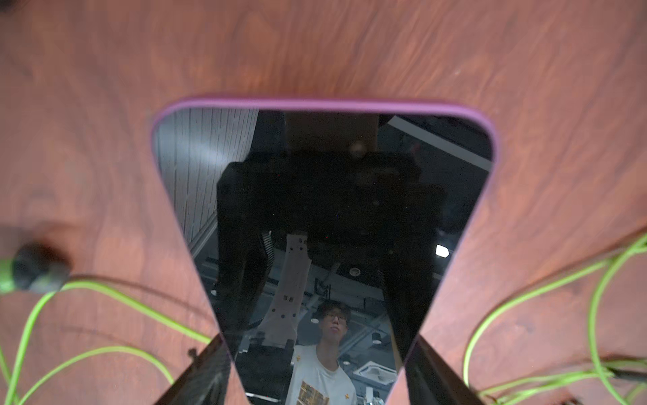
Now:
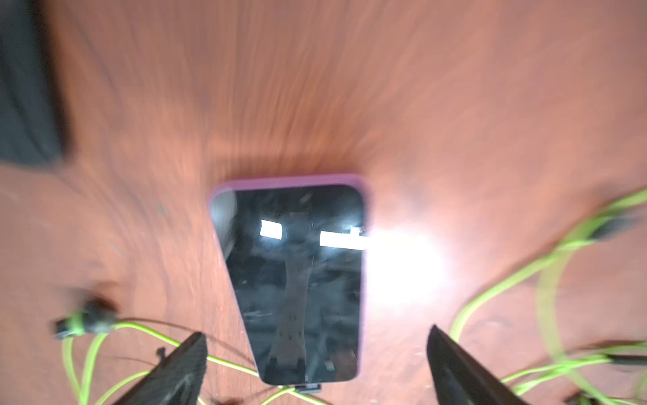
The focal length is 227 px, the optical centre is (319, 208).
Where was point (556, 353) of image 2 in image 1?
[564, 363]
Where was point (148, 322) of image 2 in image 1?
[113, 283]
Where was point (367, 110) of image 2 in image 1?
[475, 25]
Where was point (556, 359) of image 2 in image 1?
[560, 369]
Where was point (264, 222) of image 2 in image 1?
moved
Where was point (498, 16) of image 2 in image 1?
out of view
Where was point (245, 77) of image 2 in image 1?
out of view
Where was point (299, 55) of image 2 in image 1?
out of view
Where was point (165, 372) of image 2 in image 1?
on the gripper
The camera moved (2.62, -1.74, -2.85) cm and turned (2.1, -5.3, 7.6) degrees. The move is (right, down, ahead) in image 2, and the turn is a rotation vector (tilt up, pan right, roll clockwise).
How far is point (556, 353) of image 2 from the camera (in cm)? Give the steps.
Same point in image 1: (564, 363)
Lens distortion: small, but non-square pixels can throw off triangulation
Depth by eye: about 17.2 cm
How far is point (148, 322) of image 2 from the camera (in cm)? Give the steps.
Same point in image 1: (113, 283)
Lens distortion: small, but non-square pixels can throw off triangulation
Depth by eye: about 14.7 cm
